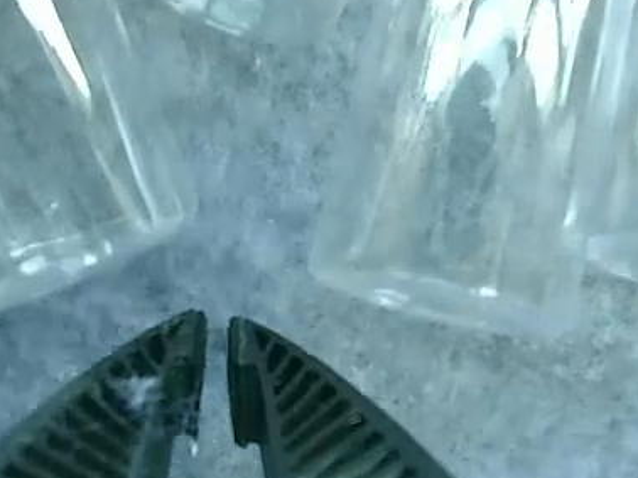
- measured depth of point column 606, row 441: 14.8 cm
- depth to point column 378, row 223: 14.5 cm
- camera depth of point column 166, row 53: 14.3 cm
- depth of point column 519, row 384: 14.6 cm
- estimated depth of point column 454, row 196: 14.8 cm
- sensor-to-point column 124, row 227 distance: 13.8 cm
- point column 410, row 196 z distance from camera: 14.7 cm
